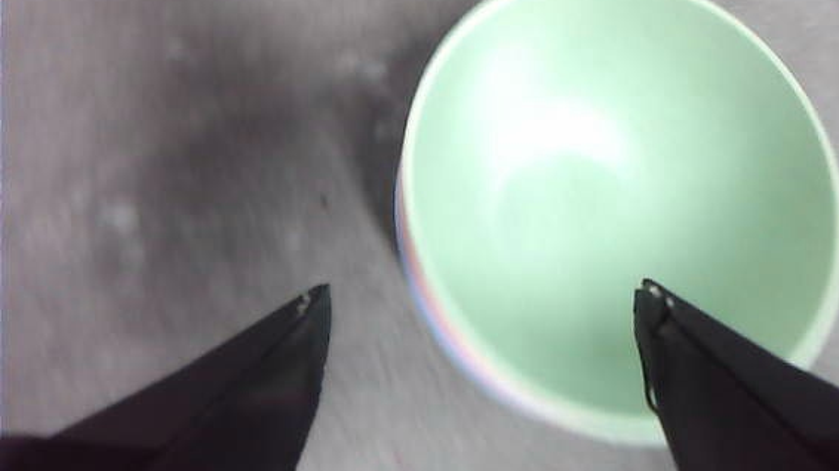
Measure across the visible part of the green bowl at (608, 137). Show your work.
Real size ~ 15.7 cm
Edges: (418, 299), (807, 99)
Apparent size = sqrt((807 - 418)**2 + (299 - 99)**2) = 437 px
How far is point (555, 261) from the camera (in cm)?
30.1
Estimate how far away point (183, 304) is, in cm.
27.9
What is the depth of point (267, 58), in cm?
32.1
